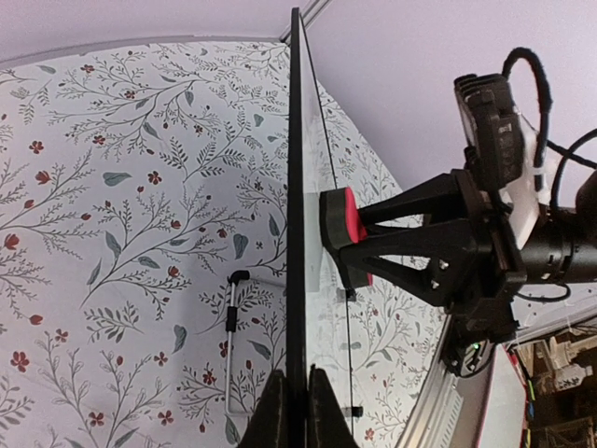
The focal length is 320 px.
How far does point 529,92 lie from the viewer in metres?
0.480

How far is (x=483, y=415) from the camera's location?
1.652 feet

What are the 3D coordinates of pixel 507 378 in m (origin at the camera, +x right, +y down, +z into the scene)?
(0.559, 0.418, 0.638)

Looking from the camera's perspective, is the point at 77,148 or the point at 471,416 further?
the point at 471,416

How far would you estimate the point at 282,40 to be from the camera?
707 mm

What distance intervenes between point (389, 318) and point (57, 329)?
0.438 m

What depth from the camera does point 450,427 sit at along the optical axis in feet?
1.430

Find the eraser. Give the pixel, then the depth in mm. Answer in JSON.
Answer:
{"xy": [336, 229], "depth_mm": 179}

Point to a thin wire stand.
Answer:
[230,346]

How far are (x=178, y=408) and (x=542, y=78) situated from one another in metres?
0.349

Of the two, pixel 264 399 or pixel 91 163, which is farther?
pixel 91 163

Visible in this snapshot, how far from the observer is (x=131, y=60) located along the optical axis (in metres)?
0.382

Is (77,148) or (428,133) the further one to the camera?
(428,133)

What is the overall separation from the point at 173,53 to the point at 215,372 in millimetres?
465

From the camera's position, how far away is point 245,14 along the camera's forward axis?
54.9cm

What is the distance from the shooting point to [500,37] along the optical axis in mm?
472

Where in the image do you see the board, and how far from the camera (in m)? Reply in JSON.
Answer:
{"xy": [297, 187], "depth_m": 0.119}

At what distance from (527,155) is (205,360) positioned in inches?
11.78

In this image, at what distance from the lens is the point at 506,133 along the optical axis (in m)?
0.114

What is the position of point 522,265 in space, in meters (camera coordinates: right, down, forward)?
(0.120, 0.024, 0.137)
